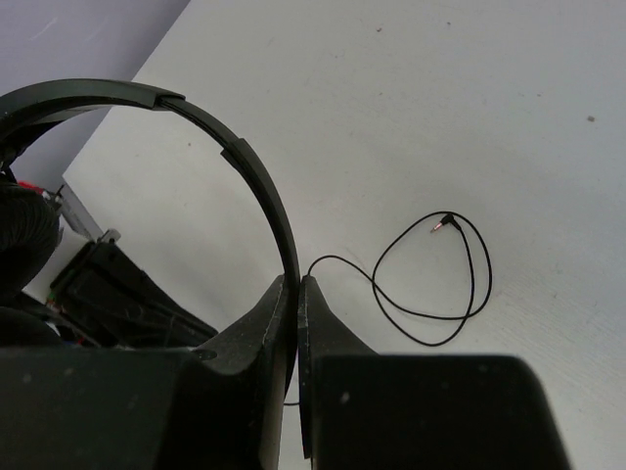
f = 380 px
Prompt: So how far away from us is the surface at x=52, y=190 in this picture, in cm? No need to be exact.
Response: 78cm

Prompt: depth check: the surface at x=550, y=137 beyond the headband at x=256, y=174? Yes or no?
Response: yes

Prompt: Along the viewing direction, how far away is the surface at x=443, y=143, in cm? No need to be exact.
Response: 43cm

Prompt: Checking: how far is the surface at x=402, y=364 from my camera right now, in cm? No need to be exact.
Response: 3cm

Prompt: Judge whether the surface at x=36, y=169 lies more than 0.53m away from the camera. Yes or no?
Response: yes

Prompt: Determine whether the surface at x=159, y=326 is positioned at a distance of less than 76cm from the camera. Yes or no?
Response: yes

